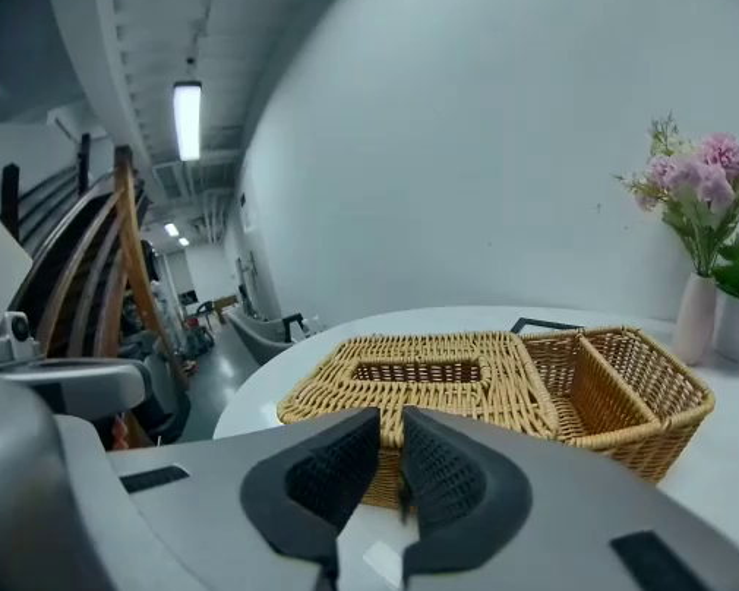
Prompt: At what distance from the camera does the point at column 287, row 310 appear?
(1) 515 cm
(2) 236 cm
Response: 2

Prompt: Would you say the point at column 439, row 400 sits under 20 cm away from the camera?
(1) No
(2) Yes
Response: 2

Prompt: Estimate the camera's range to the point at column 499, row 152.
(1) 42 cm
(2) 22 cm
Response: 1

Prompt: What is the depth separation between the point at column 287, row 152 and the point at column 250, row 261, the farther of the two?
(1) 399 cm
(2) 200 cm
(3) 100 cm
(4) 797 cm
Response: 2

Prompt: how far away is the point at column 499, row 152 from the point at column 262, row 265
(1) 150 cm
(2) 287 cm
Response: 2

